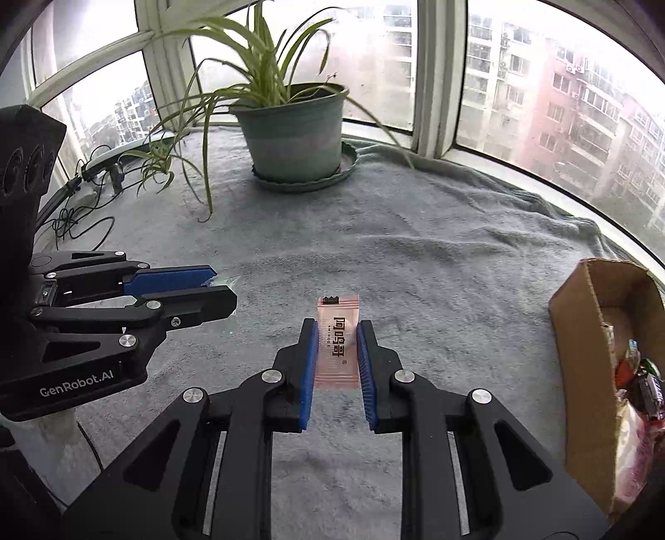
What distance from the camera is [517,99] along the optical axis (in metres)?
0.23

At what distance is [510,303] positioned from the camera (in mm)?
184

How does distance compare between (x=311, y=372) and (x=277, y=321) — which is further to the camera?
(x=277, y=321)

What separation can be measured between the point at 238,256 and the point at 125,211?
0.30 meters

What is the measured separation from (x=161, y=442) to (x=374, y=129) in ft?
1.50

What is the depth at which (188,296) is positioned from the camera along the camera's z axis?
0.388ft

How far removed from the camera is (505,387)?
0.14 meters

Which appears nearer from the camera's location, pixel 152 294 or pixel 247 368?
pixel 152 294

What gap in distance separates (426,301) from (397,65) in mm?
349

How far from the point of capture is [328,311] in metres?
0.13

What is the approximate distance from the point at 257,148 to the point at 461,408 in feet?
1.01

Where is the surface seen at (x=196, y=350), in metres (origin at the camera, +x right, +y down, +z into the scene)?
(-0.110, 0.071, 0.177)

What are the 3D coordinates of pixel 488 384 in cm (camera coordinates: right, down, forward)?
(11.2, 8.8, 14.5)

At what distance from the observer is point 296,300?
0.21 metres

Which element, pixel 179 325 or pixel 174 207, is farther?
pixel 174 207

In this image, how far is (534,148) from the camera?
26.0 centimetres

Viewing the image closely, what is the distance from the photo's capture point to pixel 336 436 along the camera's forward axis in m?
0.14
